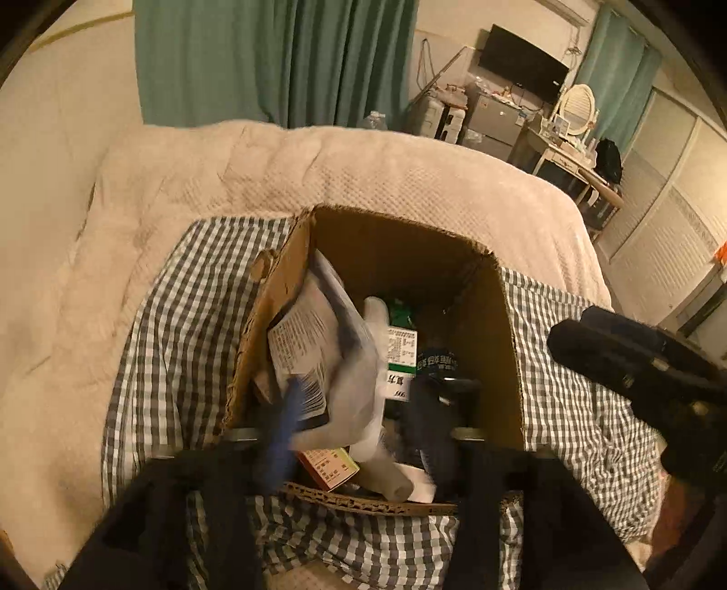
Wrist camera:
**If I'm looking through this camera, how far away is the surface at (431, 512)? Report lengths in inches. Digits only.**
5.3

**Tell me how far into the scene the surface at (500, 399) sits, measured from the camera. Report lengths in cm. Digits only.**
19.7

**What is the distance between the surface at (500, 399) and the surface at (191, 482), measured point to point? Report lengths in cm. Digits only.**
21.7

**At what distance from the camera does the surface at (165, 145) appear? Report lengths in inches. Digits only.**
18.6

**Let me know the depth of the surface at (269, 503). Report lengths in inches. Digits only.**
8.0

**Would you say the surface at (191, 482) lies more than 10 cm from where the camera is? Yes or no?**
no

